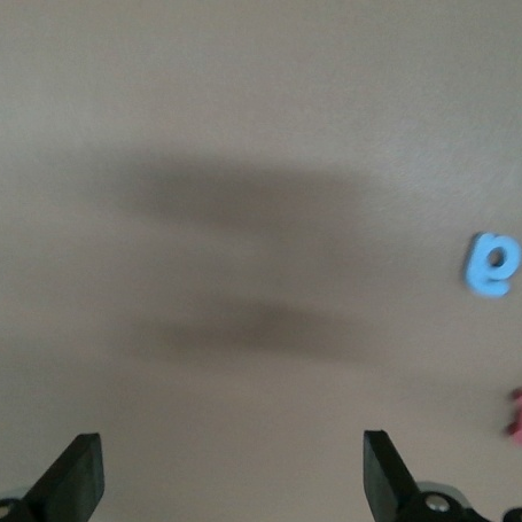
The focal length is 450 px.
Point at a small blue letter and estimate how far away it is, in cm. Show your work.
Pixel: (493, 263)
Endpoints: (485, 295), (500, 235)
Size in the image = sqrt((500 - 485)**2 + (295 - 235)**2) = 62 px
Actual size ~ 3.4 cm
Distance from the camera = focal length * actual size / size in the image = 450 * 3.4 / 62 = 24.7 cm
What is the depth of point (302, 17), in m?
0.239
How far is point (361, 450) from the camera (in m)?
0.287
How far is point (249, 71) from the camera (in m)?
0.249
